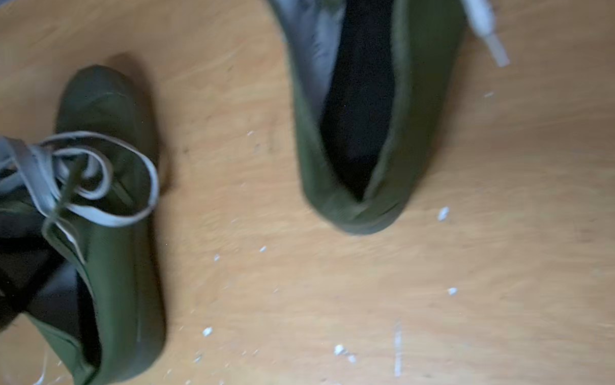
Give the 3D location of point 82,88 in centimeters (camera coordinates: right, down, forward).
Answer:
(-20.4, -8.7, 33.7)

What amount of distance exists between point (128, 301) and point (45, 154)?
0.393ft

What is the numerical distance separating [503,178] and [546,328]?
0.270 feet

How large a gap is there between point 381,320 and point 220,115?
0.681ft

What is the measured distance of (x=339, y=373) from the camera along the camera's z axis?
225mm

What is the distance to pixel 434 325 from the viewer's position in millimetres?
202

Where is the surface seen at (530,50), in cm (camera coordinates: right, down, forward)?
(13.4, -7.9, 20.3)

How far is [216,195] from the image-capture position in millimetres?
298

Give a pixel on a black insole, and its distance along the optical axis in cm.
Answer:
(361, 78), 22.4 cm

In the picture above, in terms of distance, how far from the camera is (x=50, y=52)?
45.1cm

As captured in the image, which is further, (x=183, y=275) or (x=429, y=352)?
(x=183, y=275)

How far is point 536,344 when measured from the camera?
0.578 ft

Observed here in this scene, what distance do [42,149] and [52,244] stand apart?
0.069m

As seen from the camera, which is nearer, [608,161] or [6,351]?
[608,161]

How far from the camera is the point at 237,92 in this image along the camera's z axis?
304 millimetres

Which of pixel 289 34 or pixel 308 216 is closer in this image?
pixel 289 34

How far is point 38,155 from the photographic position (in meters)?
0.271

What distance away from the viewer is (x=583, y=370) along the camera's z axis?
165 millimetres
